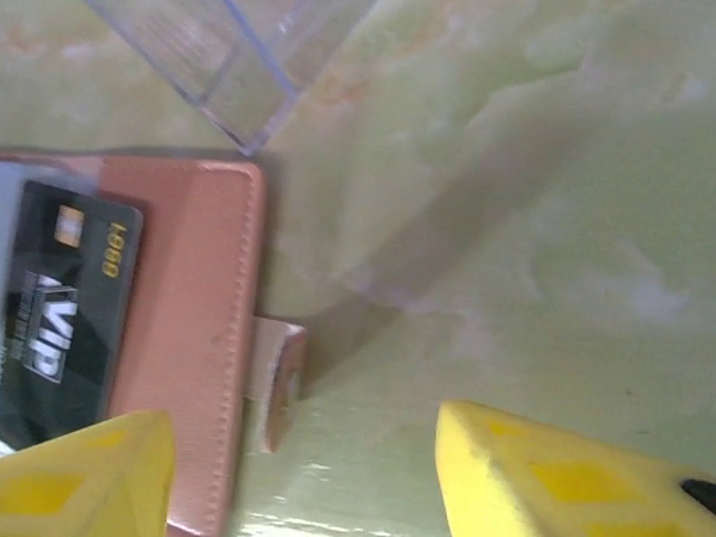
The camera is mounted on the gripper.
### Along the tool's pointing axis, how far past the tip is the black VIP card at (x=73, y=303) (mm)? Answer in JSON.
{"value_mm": 73}

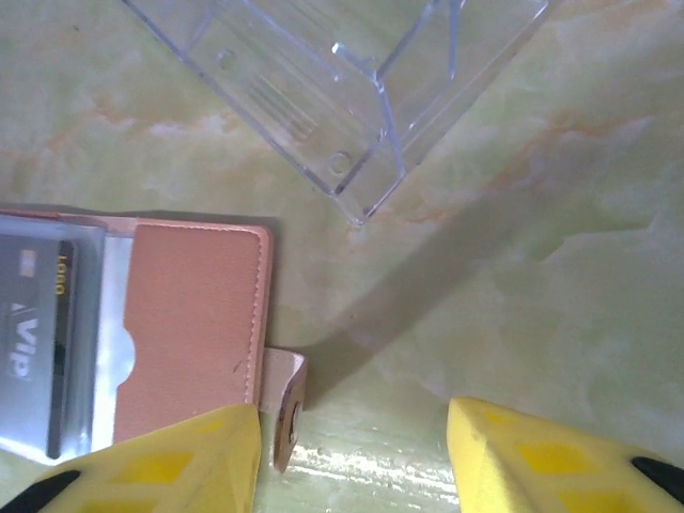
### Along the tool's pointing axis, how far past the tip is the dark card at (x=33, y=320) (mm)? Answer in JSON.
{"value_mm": 72}

